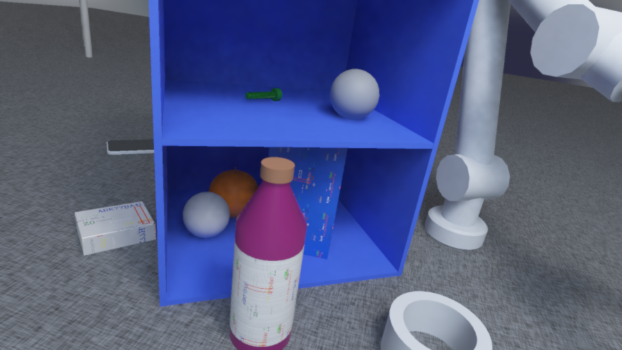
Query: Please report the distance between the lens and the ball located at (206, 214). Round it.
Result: 0.51 metres
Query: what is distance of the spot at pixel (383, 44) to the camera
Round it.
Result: 0.56 metres
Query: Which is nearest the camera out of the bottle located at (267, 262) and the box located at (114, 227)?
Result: the bottle
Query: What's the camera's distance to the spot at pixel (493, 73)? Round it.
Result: 0.57 metres
